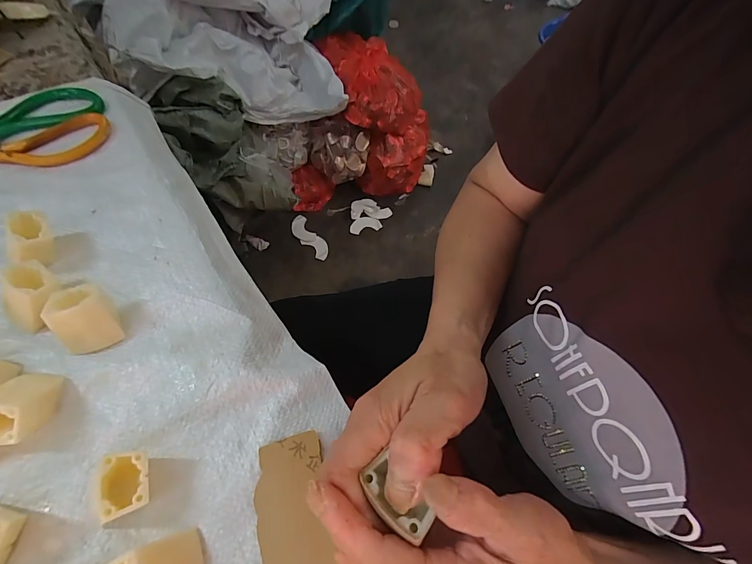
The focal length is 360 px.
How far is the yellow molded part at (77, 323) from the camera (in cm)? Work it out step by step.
Edge pixels: (50, 330), (116, 307)
True size ≈ 5.2 cm
Size in pixels = √((116 − 50)² + (330 − 307)²) = 70 px
Distance = focal length × true size / size in pixels = 360 × 5.2 / 70 = 26.7 cm
